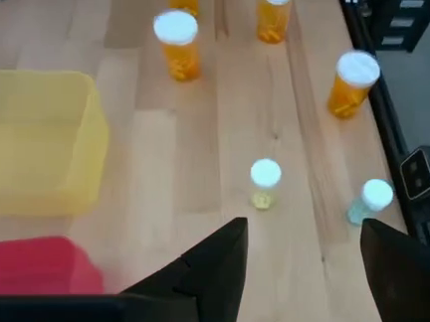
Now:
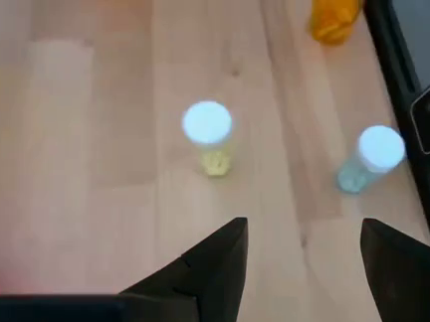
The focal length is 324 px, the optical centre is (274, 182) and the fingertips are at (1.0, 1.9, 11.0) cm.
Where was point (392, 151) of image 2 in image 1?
[385, 196]
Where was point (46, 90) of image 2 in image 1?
[144, 144]
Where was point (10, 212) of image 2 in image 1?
[121, 225]
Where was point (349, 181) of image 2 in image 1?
[356, 216]
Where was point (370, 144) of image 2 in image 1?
[370, 191]
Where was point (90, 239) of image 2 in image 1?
[174, 247]
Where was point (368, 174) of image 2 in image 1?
[369, 211]
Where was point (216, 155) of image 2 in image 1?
[262, 194]
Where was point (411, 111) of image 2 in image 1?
[401, 169]
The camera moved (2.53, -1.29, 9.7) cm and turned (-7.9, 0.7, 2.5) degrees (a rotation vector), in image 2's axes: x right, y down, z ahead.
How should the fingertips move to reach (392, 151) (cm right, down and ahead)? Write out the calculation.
In image 1: (385, 196)
Lens distortion: small, but the shift is too small to rely on once the turn is undone
Depth by eye ≈ 18.2 cm
Right of the camera = (x − centre x) × depth / focal length = (392 − 274) × 18.2 / 324 = 6.6 cm
Down from the camera = (y − centre y) × depth / focal length = (151 − 182) × 18.2 / 324 = -1.7 cm
From the fingertips = (right, down, depth) − fingertips = (6.6, -1.7, 18.2) − (1.0, 1.9, 11.0) = (5.6, -3.6, 7.2) cm
If I closed now, would that point be between the fingertips? no
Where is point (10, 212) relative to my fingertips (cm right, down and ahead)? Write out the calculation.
In image 1: (121, 225)
Lens distortion: small
With the camera's turn undone = (121, 225) rotated by (7.9, -0.7, -2.5) degrees = (119, 187)
Disparity in x = 119 − 10 = 109 px
Pixels from centre = 119 − 274 = -155 px
Depth = (focal length × move right − pixels from centre × move ahead) / disparity = (324 × 2.53 − (-155) × 9.7) / 109 = (819.72 − (-1503.5)) / 109 = 2323.22 / 109 = 21.3 cm
Right of the camera ≈ -17.7 cm
Down from the camera ≈ 2.0 cm
From the fingertips = (right, down, depth) − fingertips = (-17.7, 2.0, 21.3) − (1.0, 1.9, 11.0) = (-18.7, 0.1, 10.3) cm
If I closed now, would that point be between the fingertips? no
